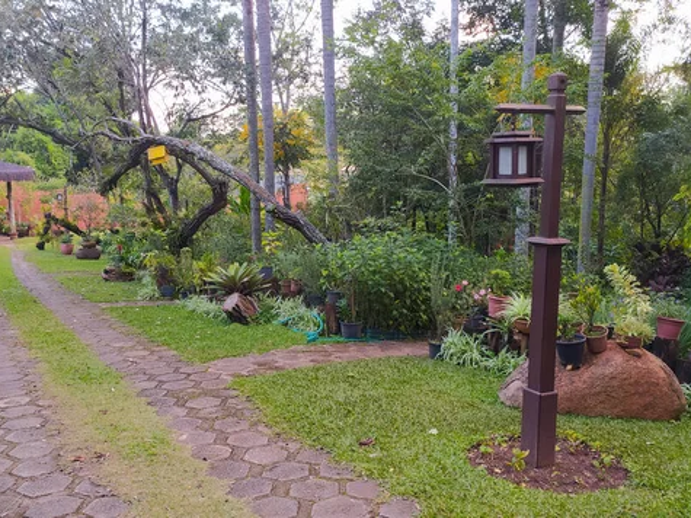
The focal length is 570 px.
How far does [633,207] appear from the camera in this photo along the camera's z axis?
10.1m

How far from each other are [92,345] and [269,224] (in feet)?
17.5

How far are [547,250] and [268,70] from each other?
23.7 feet

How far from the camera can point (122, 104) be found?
459 inches

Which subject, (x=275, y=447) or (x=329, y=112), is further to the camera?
(x=329, y=112)

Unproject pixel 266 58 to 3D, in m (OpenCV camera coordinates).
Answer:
(-1.22, -3.11, 8.95)

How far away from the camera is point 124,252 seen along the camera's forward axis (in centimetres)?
1084

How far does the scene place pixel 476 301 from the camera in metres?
5.34

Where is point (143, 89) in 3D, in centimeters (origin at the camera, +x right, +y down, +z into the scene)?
(-390, -327, 1110)

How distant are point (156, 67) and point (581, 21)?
7650 mm

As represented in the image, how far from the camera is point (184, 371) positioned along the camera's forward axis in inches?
183

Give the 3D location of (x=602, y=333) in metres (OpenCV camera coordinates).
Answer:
(1.71, 0.50, 3.80)

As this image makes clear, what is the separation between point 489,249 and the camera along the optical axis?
805cm

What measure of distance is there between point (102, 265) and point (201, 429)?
35.1 feet

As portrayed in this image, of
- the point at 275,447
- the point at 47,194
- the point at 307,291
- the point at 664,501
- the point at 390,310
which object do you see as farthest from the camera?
the point at 47,194

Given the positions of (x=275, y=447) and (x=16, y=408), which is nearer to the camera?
(x=275, y=447)

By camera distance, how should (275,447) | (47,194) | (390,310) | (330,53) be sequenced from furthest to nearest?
(47,194), (330,53), (390,310), (275,447)

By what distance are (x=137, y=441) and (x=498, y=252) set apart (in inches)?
186

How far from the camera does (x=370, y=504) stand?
2.49m

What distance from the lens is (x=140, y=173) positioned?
13.3 meters

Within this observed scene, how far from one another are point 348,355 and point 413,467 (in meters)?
2.41

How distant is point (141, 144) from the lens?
9.73 m
